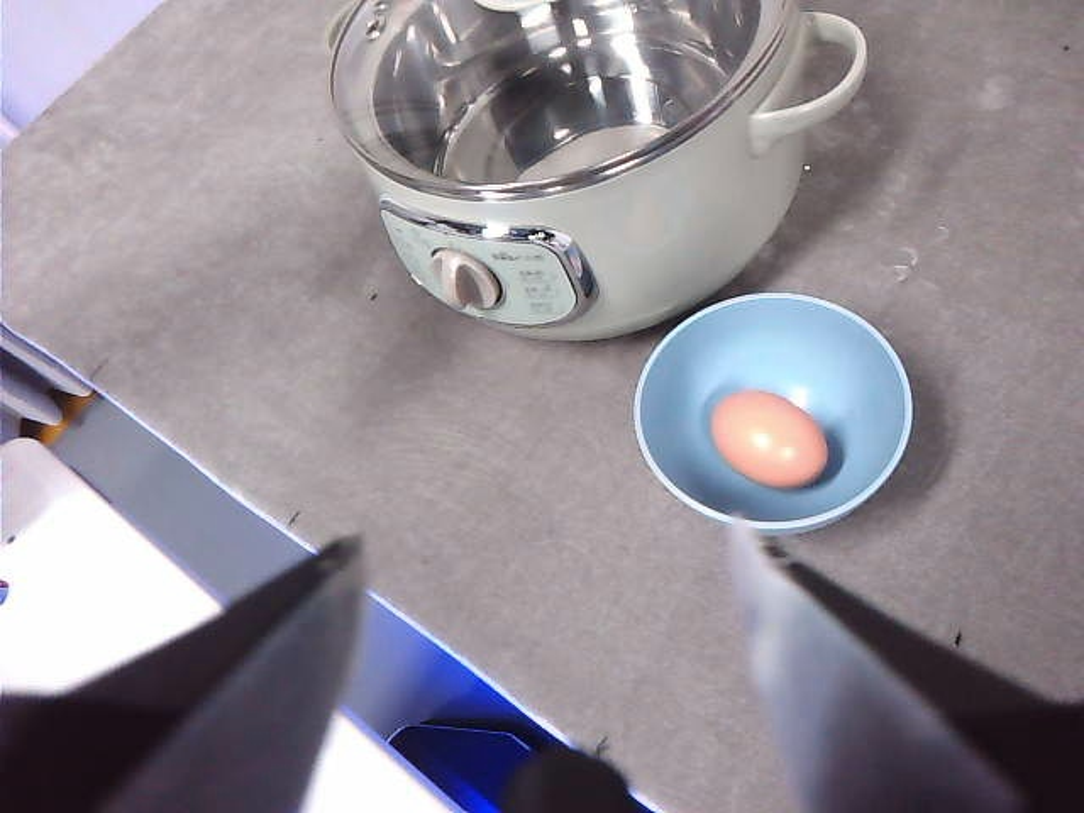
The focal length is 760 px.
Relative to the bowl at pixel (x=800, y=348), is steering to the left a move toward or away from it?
Away from

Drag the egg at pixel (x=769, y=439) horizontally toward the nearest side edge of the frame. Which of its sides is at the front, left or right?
Right

